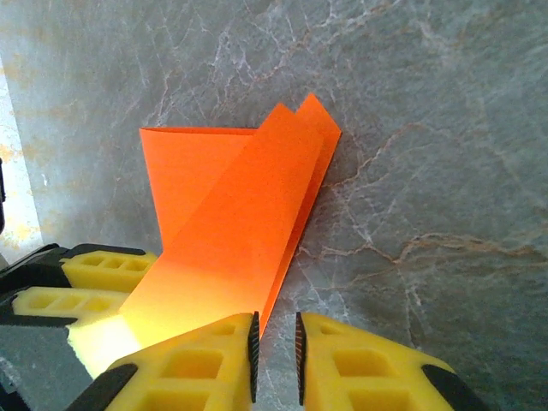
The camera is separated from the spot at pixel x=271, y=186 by 9 cm.
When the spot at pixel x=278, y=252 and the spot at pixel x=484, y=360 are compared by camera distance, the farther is the spot at pixel x=278, y=252.
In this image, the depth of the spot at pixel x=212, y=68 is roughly 13 cm.
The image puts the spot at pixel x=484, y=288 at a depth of 7 cm.
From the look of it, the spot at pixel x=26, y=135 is 49 cm from the camera.
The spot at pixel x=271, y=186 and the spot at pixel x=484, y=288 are 5 cm apart.
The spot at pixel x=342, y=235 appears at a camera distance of 10 cm.
